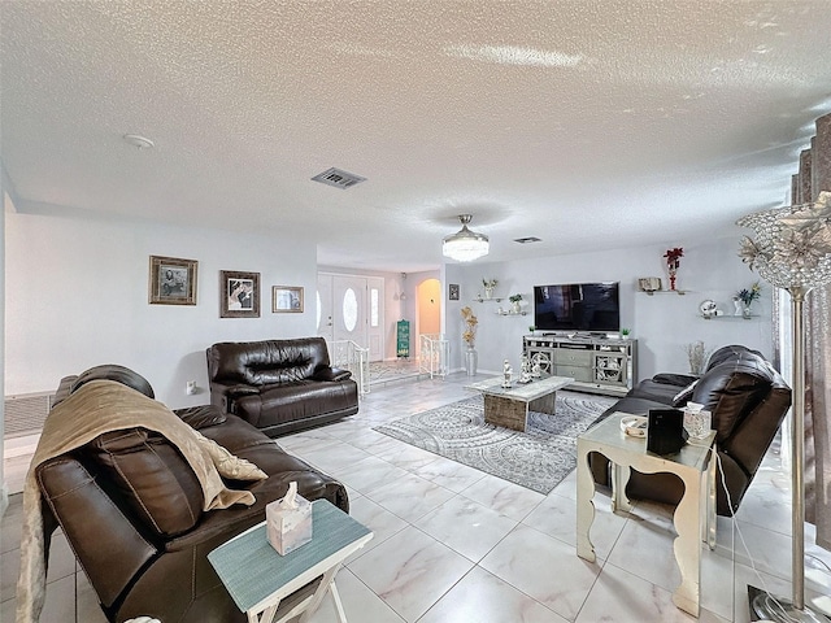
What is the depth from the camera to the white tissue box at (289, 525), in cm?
114.6
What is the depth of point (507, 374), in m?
4.215
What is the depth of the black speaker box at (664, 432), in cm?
162.3
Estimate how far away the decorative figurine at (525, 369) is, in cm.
441.0
